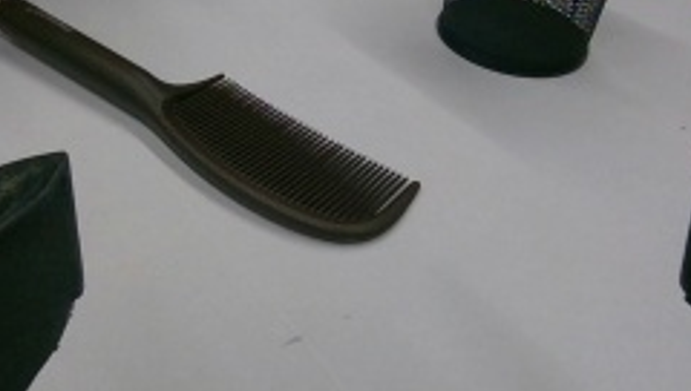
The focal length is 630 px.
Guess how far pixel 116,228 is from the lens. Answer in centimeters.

21.5cm

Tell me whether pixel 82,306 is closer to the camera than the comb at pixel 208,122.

Yes

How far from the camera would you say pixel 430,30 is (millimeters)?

343mm

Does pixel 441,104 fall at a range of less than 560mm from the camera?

Yes

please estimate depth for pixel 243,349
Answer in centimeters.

18.7cm

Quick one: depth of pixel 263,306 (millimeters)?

198mm

